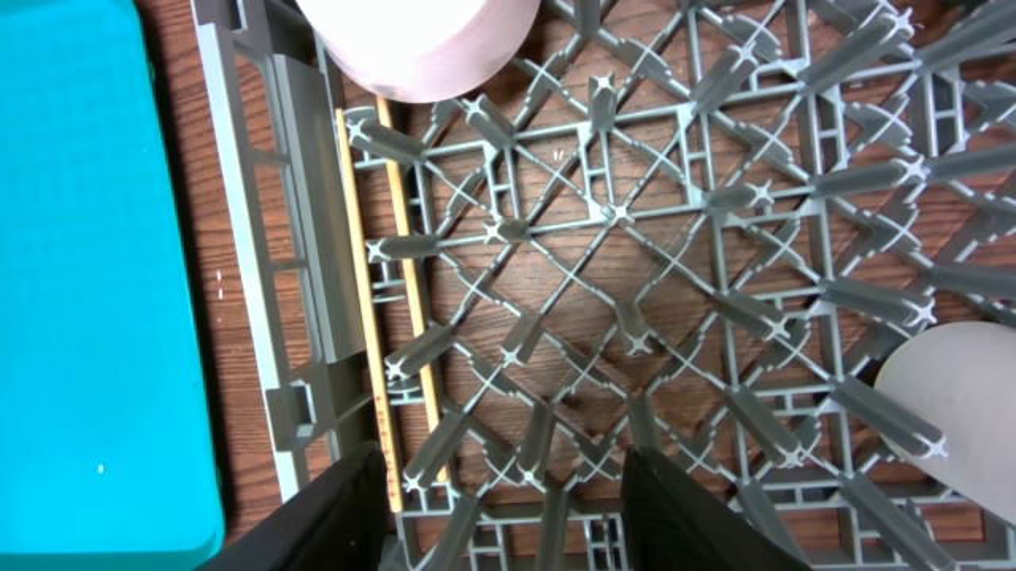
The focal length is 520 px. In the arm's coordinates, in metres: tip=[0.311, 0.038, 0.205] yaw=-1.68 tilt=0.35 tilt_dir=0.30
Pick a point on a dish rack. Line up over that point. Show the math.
Dish rack: at (831, 176)
Spot straight below the gripper: (558, 305)
Offset right in the picture ≈ 0.129 m
Offset up in the picture ≈ 0.070 m
Picture right, in the arm's axes = (cos(yaw), sin(yaw)) = (cos(-1.68), sin(-1.68)) = (-0.109, -0.994)
Picture up, in the arm's axes = (-sin(yaw), cos(yaw)) = (0.994, -0.109)
Move = offset right * picture right + offset up * picture up = 0.129 * (-0.109, -0.994) + 0.070 * (0.994, -0.109) = (0.056, -0.136) m
New position = tip + move = (0.311, 0.038) + (0.056, -0.136) = (0.367, -0.098) m
Distance to move = sqrt(0.056^2 + (-0.136)^2) = 0.147 m
Lined up already (within 0.02 m)? 0.147 >= 0.02, so no
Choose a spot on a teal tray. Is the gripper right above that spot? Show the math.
Teal tray: at (111, 506)
Spot straight below the gripper: (558, 305)
Offset right in the picture ≈ -0.323 m
Offset up in the picture ≈ -0.158 m
Picture right, in the arm's axes = (cos(yaw), sin(yaw)) = (cos(-1.68), sin(-1.68)) = (-0.109, -0.994)
Picture up, in the arm's axes = (-sin(yaw), cos(yaw)) = (0.994, -0.109)
Move = offset right * picture right + offset up * picture up = -0.323 * (-0.109, -0.994) + (-0.158) * (0.994, -0.109) = (-0.122, 0.338) m
New position = tip + move = (0.311, 0.038) + (-0.122, 0.338) = (0.189, 0.376) m
Distance to move = sqrt((-0.122)^2 + 0.338^2) = 0.359 m
Lined up (within 0.02 m)? 0.359 >= 0.02, so no
